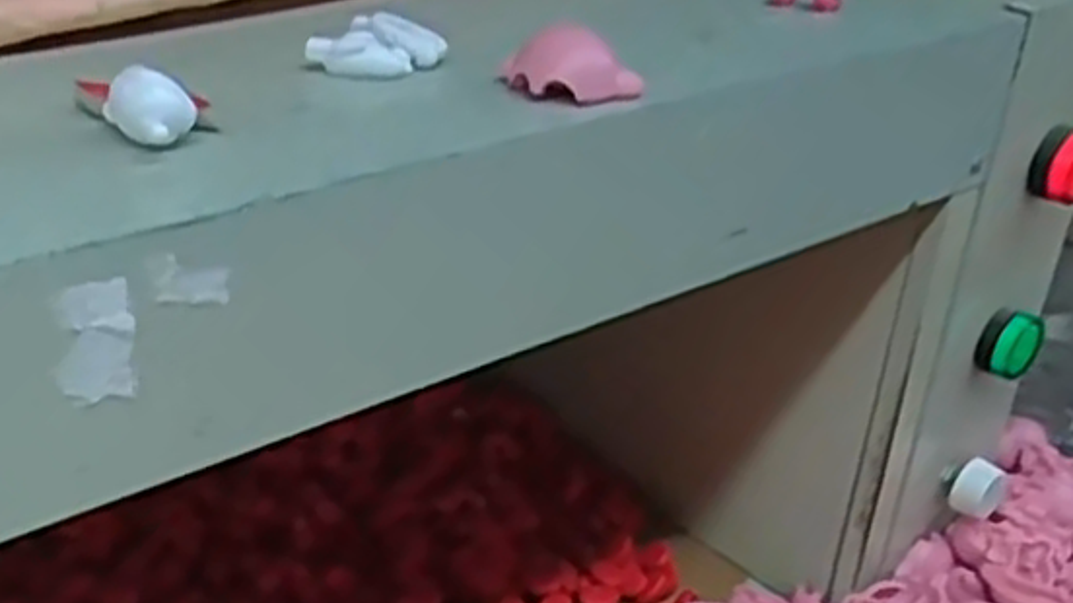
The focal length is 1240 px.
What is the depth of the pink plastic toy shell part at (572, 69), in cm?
32.5
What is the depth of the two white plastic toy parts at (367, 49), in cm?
34.5
